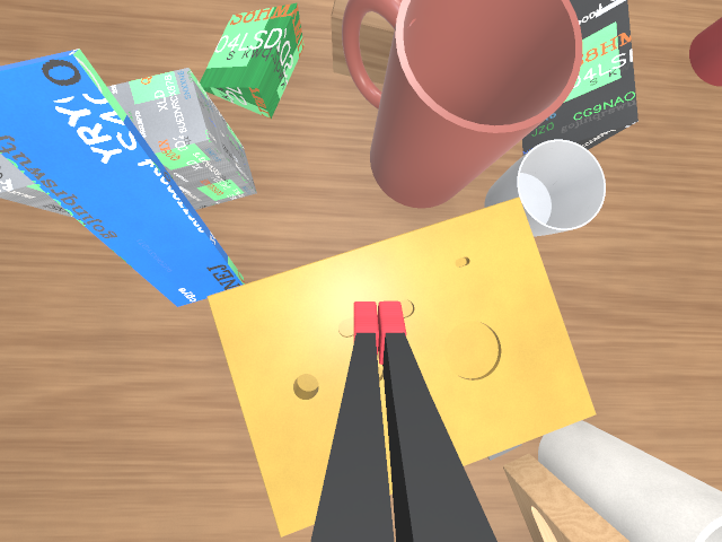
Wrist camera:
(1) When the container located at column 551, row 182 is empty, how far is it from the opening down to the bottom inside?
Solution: 4 cm
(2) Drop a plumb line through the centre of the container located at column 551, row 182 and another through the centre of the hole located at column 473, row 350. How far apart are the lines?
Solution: 11 cm
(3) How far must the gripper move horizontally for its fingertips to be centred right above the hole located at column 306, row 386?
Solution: 5 cm
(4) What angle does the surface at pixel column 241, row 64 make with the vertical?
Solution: 59 degrees
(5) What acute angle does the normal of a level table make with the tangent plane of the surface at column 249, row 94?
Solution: 0 degrees
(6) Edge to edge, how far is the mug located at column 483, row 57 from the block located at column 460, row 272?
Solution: 2 cm
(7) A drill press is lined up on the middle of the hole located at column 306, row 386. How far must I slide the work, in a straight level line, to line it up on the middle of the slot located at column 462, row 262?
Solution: 10 cm
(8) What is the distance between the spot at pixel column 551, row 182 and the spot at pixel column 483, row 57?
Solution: 10 cm
